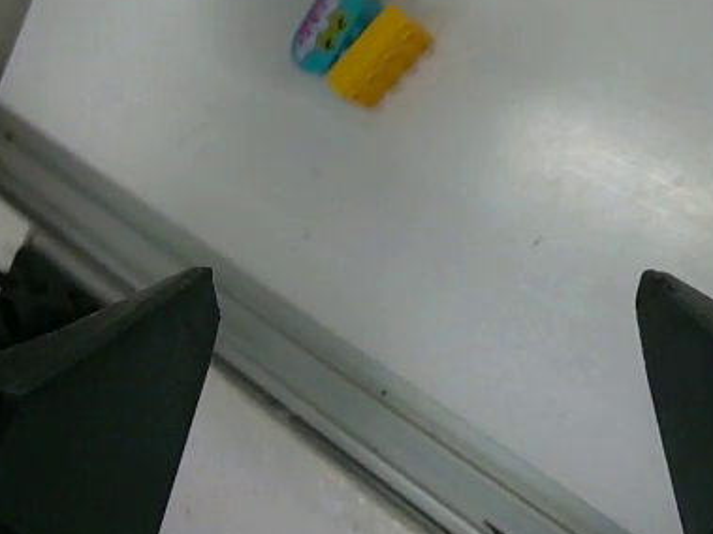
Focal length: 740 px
further back: the metal rail near (399, 442) or the spot at (578, 457) = the metal rail near (399, 442)
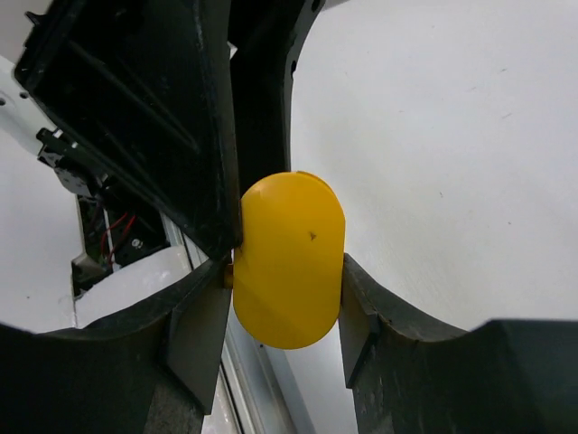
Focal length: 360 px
further back: the spot at (40, 171) or the spot at (265, 139) = the spot at (40, 171)
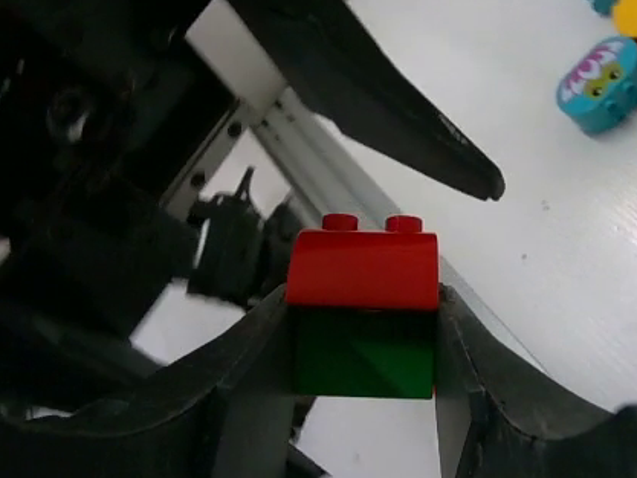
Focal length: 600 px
further back: the spot at (371, 75) or the spot at (636, 216) = the spot at (636, 216)
